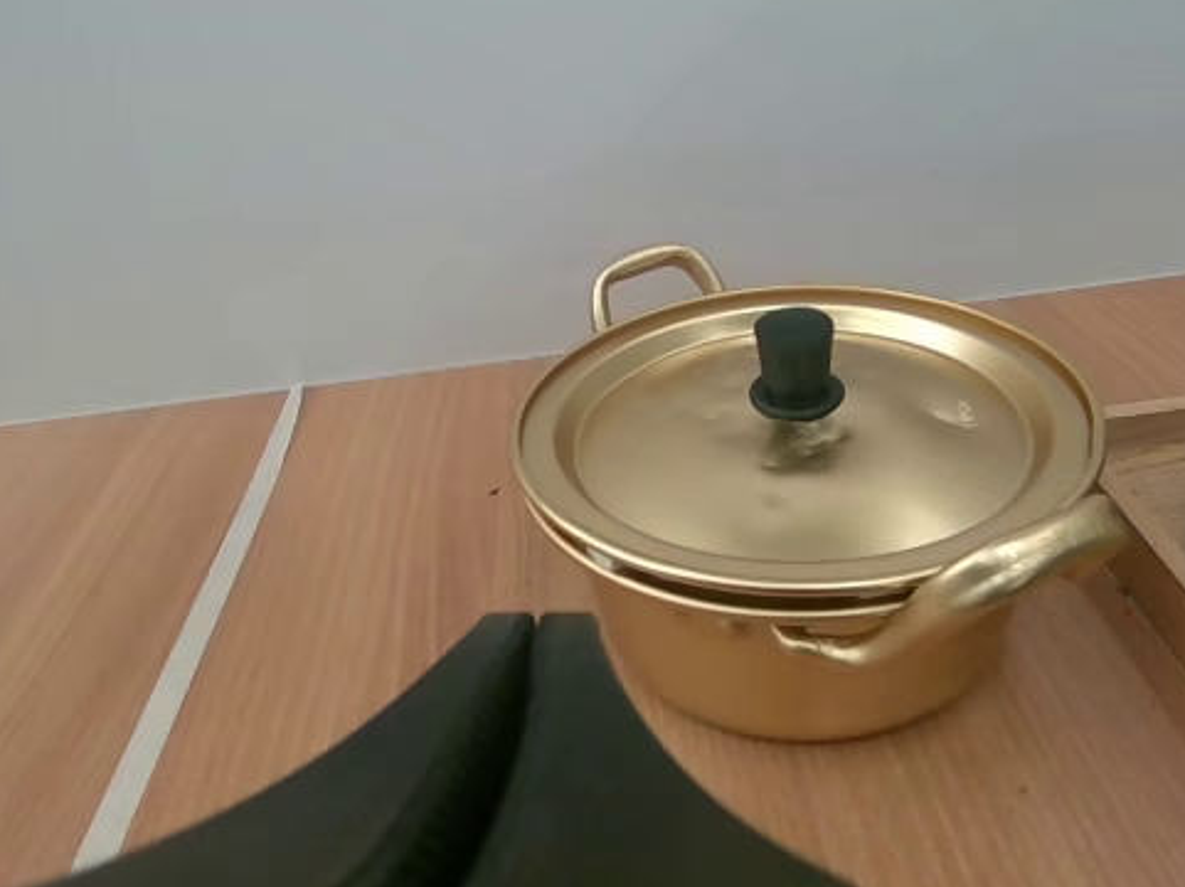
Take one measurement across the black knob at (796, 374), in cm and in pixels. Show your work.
Actual size ≈ 3.2 cm
Edge pixels: (796, 309), (796, 420)
Apparent size = 420 − 309 = 111 px
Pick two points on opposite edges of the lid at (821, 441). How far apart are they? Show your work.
Actual size ≈ 16.4 cm
Edge pixels: (516, 441), (1102, 441)
Apparent size = 1102 − 516 = 586 px
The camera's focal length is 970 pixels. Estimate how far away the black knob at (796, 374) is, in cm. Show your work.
Depth = focal length × actual size / apparent size = 970 × 3.2 / 111 = 28.0 cm
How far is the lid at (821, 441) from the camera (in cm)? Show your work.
Depth = focal length × actual size / apparent size = 970 × 16.4 / 586 = 27.1 cm
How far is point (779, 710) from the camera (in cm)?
25.6
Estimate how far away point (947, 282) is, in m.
0.49
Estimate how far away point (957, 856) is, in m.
0.24
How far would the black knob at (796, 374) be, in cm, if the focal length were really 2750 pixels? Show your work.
Depth = focal length × actual size / apparent size = 2750 × 3.2 / 111 = 79.3 cm
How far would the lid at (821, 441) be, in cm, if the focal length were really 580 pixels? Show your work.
Depth = focal length × actual size / apparent size = 580 × 16.4 / 586 = 16.2 cm
